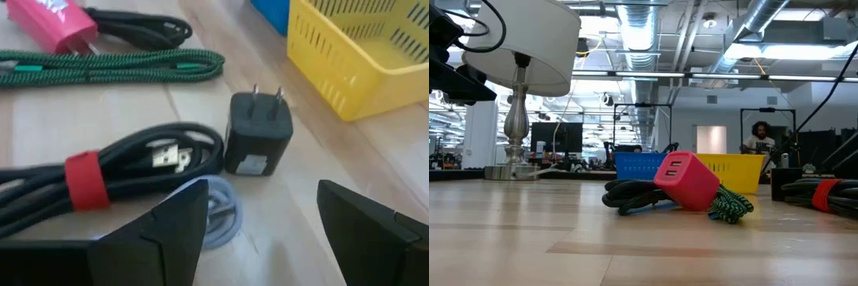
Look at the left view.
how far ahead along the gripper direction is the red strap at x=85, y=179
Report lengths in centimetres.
0.8cm
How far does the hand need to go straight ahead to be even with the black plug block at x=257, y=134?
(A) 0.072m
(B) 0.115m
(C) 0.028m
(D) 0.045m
C
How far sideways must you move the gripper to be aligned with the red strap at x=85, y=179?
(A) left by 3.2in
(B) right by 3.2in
A
